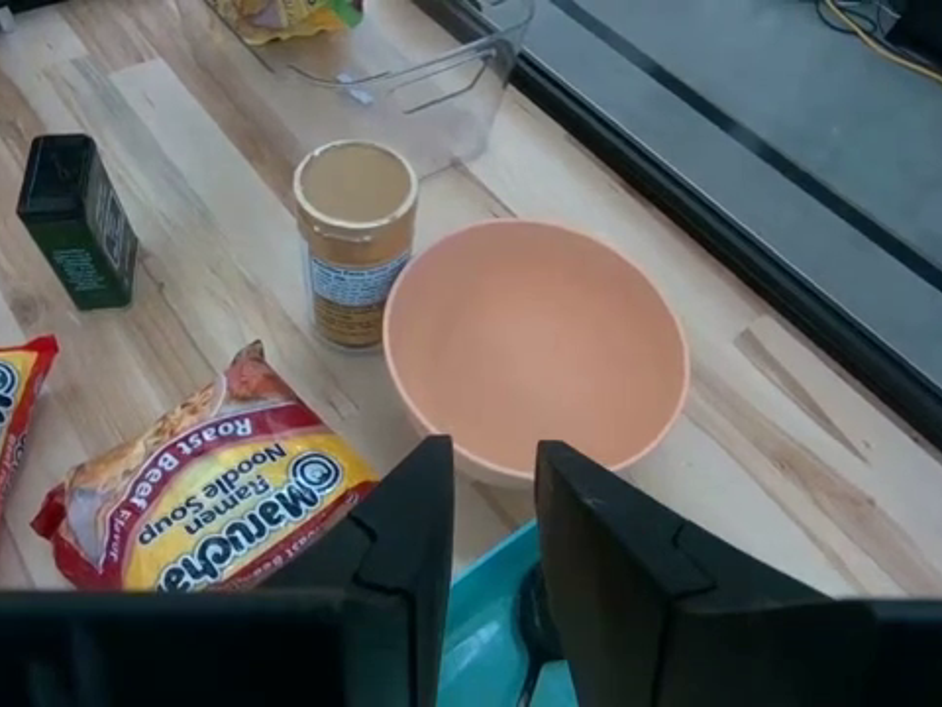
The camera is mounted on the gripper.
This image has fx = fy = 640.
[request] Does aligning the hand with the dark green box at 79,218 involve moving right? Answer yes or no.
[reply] no
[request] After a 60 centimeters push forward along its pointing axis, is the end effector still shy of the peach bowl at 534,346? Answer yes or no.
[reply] no
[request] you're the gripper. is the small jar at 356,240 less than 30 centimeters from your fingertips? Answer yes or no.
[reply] yes
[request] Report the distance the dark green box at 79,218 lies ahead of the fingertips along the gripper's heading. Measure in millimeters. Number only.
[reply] 222
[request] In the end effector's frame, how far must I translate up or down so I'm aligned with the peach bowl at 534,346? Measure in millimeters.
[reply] down: 70
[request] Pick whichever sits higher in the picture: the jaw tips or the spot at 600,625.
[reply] the jaw tips
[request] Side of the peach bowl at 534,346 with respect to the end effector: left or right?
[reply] right
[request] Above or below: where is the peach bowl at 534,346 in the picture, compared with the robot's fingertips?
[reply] above
